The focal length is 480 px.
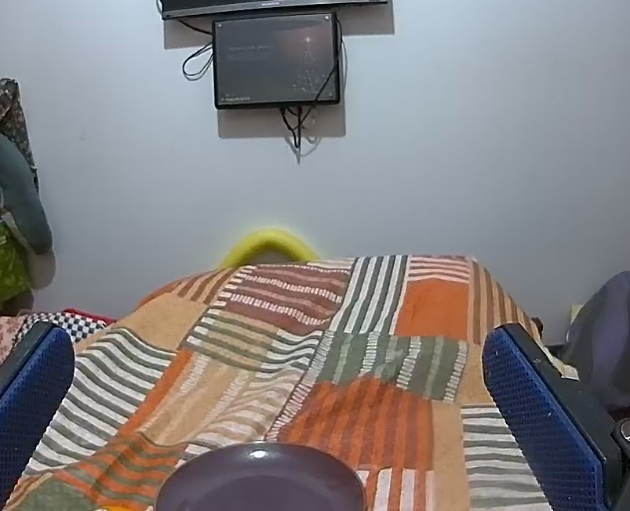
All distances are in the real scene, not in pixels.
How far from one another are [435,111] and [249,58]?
0.604 meters

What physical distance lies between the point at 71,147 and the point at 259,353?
1293 mm

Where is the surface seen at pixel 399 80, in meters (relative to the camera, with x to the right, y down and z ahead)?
(0.273, -0.543, 1.439)

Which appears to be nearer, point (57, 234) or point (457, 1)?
point (457, 1)

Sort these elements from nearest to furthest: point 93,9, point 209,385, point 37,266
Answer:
1. point 209,385
2. point 93,9
3. point 37,266

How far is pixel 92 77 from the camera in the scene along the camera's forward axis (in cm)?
150.4

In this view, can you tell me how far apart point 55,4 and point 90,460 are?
5.458 ft

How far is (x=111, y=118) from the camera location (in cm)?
154.3

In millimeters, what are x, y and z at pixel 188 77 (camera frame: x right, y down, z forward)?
(-414, -581, 1485)

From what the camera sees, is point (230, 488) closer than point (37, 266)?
Yes

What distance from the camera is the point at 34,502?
0.370m

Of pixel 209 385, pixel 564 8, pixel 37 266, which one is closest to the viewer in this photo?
pixel 209 385

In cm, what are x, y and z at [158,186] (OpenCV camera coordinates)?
(-53.7, -23.1, 160.1)

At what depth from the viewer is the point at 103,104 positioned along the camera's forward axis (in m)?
1.529

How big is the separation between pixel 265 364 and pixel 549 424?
0.637 metres

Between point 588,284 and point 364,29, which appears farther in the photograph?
point 588,284

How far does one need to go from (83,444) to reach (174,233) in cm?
120.6

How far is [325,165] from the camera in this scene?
1536 millimetres

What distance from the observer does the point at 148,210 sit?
1.627 meters

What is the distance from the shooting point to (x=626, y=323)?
52.03 inches

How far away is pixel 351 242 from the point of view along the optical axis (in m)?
1.605

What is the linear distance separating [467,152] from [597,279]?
2.315 feet

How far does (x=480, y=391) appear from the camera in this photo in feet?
2.082
